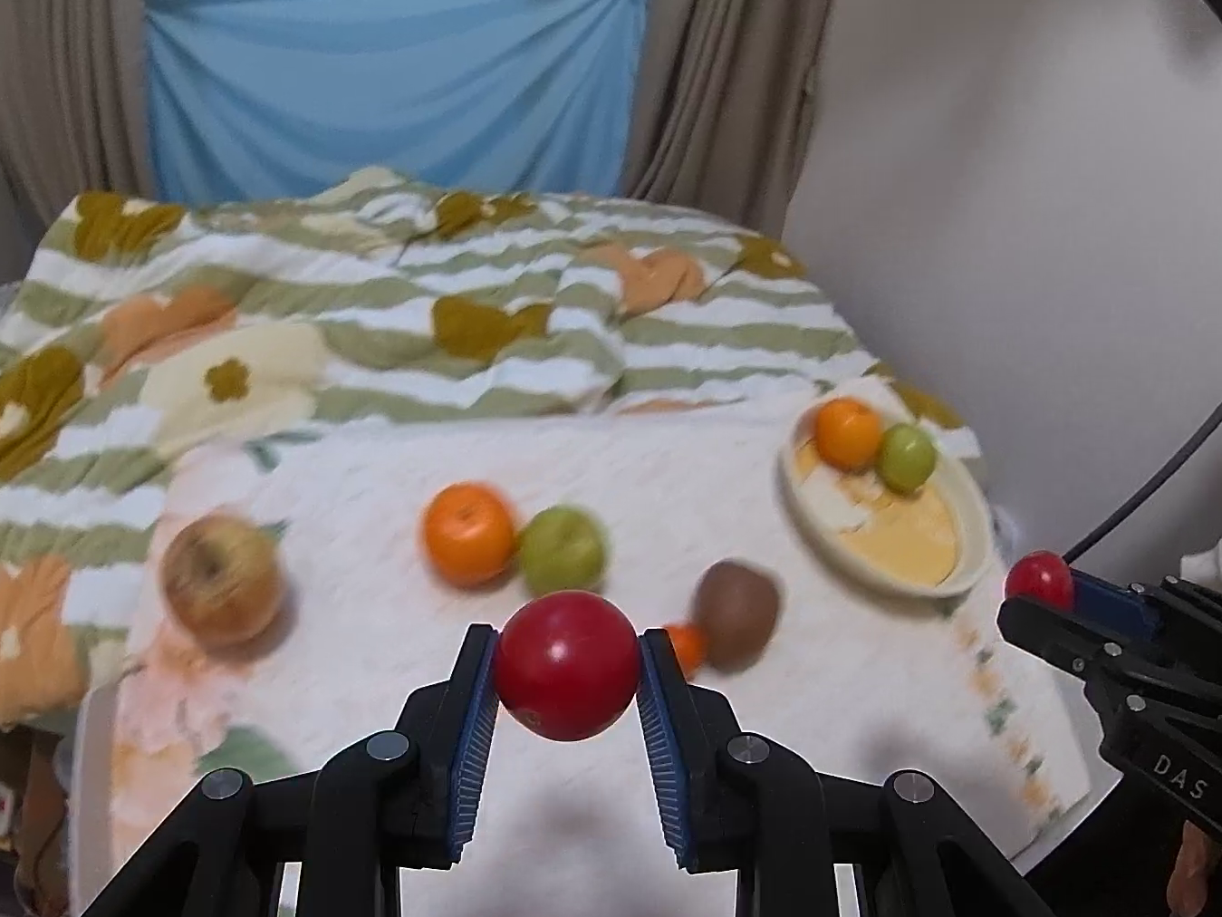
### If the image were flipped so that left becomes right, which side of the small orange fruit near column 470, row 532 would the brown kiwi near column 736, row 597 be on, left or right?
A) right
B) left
B

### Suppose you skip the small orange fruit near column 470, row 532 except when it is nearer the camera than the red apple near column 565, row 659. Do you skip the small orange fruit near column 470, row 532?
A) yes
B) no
A

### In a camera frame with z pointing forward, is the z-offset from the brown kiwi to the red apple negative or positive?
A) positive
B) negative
B

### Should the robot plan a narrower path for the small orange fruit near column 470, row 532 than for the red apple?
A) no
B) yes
A

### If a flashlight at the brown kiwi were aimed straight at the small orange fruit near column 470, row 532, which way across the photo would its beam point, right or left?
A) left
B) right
A

